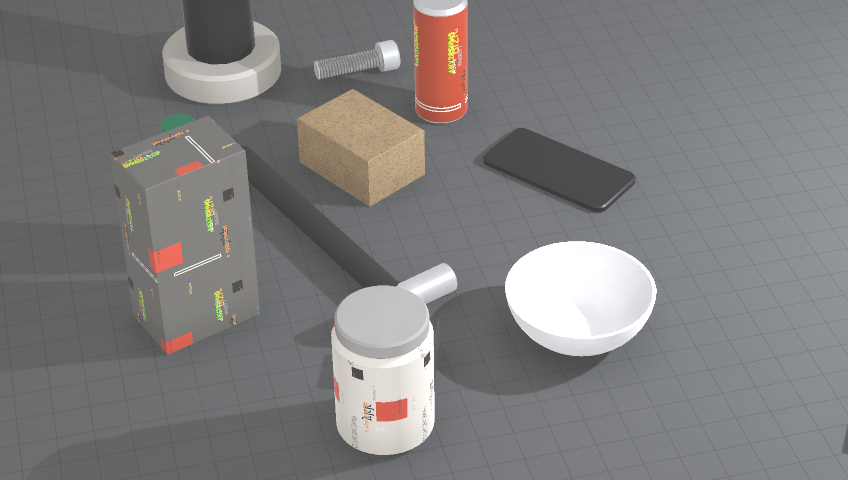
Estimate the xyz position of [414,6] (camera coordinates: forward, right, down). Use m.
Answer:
(1.748, -0.009, -0.227)

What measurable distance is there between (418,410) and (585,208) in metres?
0.358

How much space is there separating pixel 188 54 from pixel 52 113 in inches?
5.97

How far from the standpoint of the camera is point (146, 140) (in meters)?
1.492

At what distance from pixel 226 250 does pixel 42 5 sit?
1.997ft

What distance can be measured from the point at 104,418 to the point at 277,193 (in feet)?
1.004

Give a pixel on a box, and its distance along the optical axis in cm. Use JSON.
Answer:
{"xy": [361, 147], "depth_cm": 169.5}

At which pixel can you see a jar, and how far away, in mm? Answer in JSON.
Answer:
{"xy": [383, 370], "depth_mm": 1388}

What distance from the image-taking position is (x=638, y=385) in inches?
59.62

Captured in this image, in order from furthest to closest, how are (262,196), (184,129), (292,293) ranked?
(262,196), (292,293), (184,129)

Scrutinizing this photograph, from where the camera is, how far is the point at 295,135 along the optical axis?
1.805 meters

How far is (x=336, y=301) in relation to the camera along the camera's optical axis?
160.4cm

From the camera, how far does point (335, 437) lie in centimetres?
147.0

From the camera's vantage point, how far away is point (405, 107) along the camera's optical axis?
184.1cm

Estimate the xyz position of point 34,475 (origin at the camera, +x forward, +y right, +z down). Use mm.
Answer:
(1441, -312, 189)

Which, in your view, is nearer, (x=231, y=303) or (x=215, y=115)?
(x=231, y=303)

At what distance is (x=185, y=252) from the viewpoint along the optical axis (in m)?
1.500

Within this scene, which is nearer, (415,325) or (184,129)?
(415,325)

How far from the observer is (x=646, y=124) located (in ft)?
5.946
